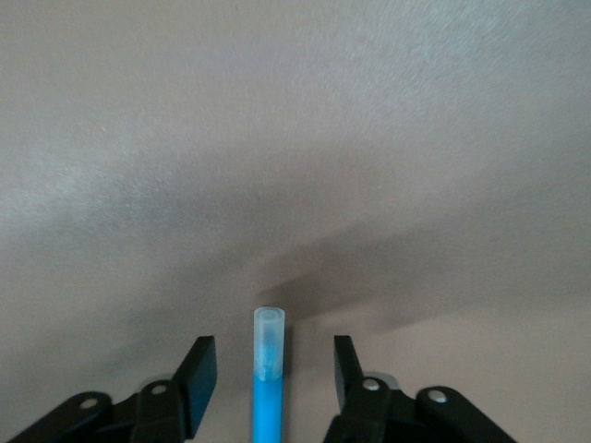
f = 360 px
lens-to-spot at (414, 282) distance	0.173 metres
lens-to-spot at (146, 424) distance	0.090 metres
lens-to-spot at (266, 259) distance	0.175 metres
